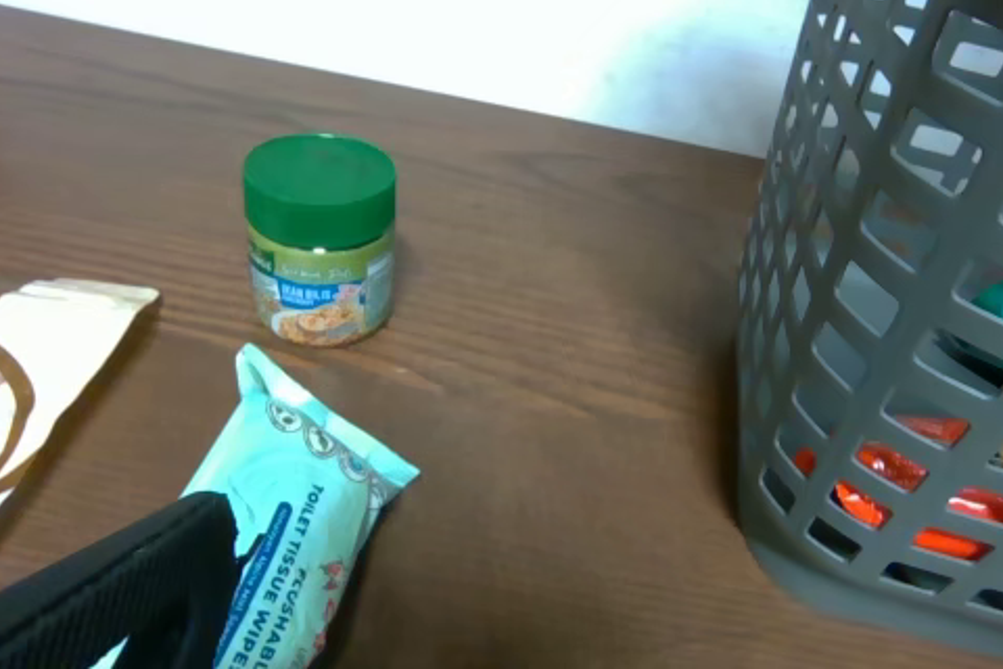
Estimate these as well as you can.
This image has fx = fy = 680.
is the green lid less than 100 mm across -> yes
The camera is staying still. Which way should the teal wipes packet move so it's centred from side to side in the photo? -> right
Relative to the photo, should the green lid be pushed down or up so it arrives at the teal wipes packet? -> down
